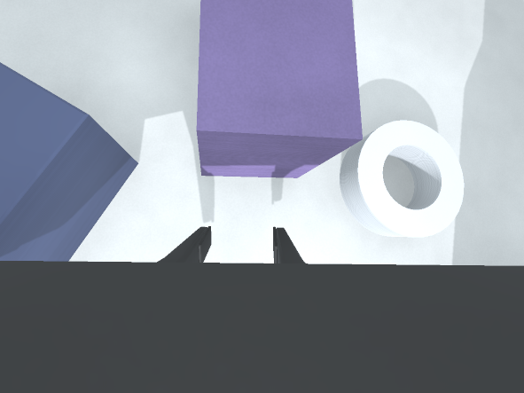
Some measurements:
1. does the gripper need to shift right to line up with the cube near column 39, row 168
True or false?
false
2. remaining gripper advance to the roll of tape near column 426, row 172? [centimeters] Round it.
About 3 centimeters along the axis.
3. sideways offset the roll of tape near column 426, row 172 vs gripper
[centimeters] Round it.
Around 9 centimeters to the right.
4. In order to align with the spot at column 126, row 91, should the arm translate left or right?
Left.
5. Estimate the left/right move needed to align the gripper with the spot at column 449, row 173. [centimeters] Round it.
Should be 10 centimeters to the right.
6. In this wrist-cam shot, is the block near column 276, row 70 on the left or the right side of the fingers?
It's right for the block near column 276, row 70.
